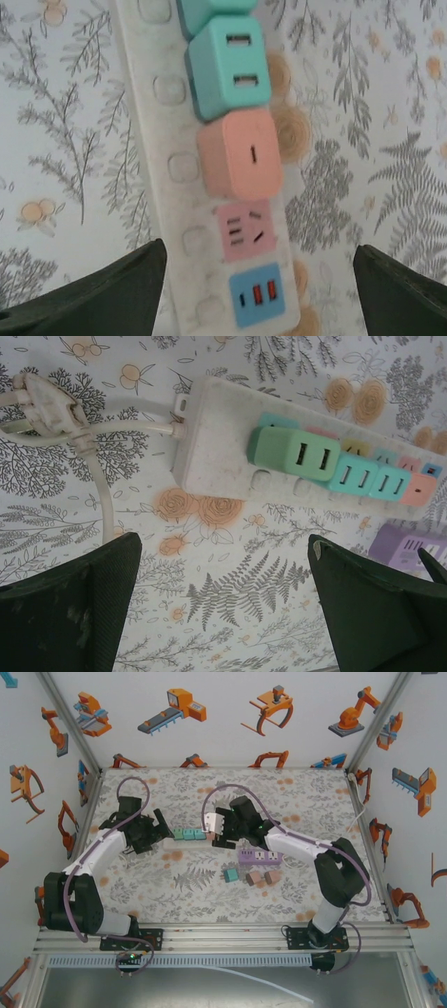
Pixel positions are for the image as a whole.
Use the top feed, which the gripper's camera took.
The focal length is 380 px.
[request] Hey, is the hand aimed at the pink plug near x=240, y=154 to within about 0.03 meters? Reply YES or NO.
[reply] YES.
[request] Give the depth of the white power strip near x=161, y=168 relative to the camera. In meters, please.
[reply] 0.200 meters.
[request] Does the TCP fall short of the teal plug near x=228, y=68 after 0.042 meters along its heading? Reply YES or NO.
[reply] YES.
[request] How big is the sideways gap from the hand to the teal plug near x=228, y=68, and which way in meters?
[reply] Left 0.014 meters.
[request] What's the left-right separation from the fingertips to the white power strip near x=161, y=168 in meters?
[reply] Left 0.053 meters.
